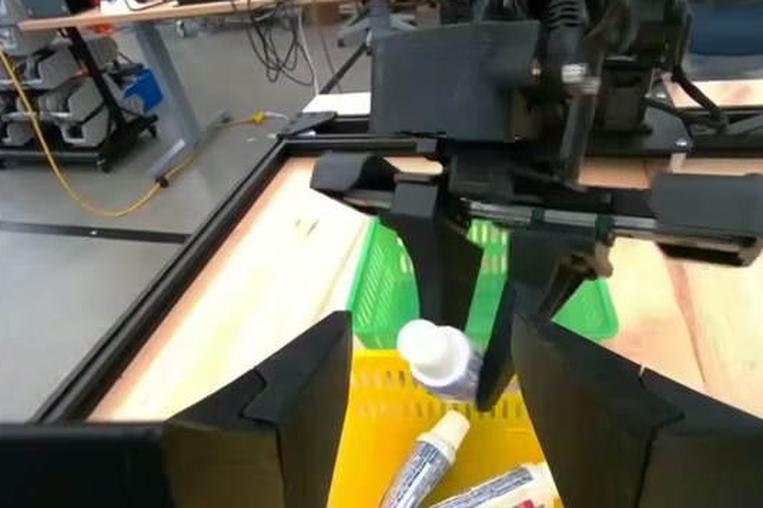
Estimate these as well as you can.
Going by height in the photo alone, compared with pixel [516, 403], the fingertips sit higher.
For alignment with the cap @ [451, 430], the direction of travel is right.
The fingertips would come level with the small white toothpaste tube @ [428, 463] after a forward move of 8.5cm.
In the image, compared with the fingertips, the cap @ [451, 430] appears lower.
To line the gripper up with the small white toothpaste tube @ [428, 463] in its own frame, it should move 0.7cm right and 12.2cm down.
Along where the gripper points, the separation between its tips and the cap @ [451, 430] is 10.3cm.
